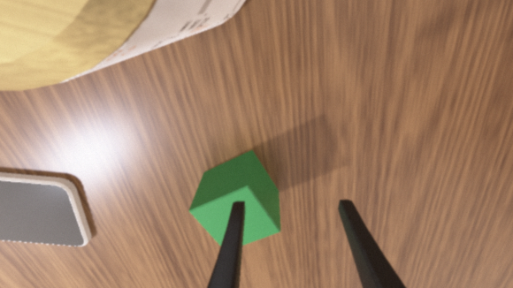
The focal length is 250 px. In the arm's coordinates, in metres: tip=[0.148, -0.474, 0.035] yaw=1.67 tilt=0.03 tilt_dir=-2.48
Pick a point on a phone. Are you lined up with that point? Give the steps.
Phone: at (32, 209)
Going straight down, the gripper lands at: (282, 127)
Offset right in the image ≈ -0.195 m
Offset up in the image ≈ -0.066 m
Image right, in the arm's axes = (cos(yaw), sin(yaw)) = (cos(1.67), sin(1.67)) = (-0.099, 0.995)
Image up, in the arm's axes = (-sin(yaw), cos(yaw)) = (-0.995, -0.099)
Move = offset right × image right + offset up × image up = -0.195 × (-0.099, 0.995) + (-0.066) × (-0.995, -0.099) = (0.085, -0.187) m
Target = tip + move = (0.148, -0.474) + (0.085, -0.187) = (0.233, -0.661) m
Distance to move = √(0.085² + (-0.187)²) = 0.205 m
Lined up (within 0.02 m)? 0.205 ≥ 0.02, so no
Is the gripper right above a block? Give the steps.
Block: at (234, 186)
Going straight down, the gripper lands at: (282, 127)
Offset right in the image ≈ -0.029 m
Offset up in the image ≈ -0.021 m
Image right, in the arm's axes = (cos(yaw), sin(yaw)) = (cos(1.67), sin(1.67)) = (-0.099, 0.995)
Image up, in the arm's axes = (-sin(yaw), cos(yaw)) = (-0.995, -0.099)
Move = offset right × image right + offset up × image up = -0.029 × (-0.099, 0.995) + (-0.021) × (-0.995, -0.099) = (0.024, -0.027) m
Target = tip + move = (0.148, -0.474) + (0.024, -0.027) = (0.172, -0.501) m
Distance to move = √(0.024² + (-0.027)²) = 0.036 m
Lined up (within 0.02 m)? 0.036 ≥ 0.02, so no
